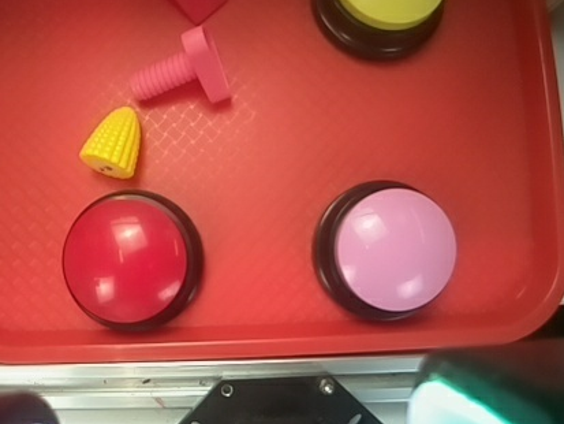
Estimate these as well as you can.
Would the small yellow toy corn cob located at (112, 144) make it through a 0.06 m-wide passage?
Yes

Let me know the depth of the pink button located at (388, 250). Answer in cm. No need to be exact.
Its depth is about 26 cm.

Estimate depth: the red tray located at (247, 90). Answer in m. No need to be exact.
Estimated at 0.29 m.

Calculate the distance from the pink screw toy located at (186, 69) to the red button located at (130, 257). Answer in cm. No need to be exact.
It comes to 12 cm.

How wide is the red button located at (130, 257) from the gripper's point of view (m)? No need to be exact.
Around 0.08 m, I'd say.

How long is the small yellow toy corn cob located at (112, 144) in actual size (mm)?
around 42 mm

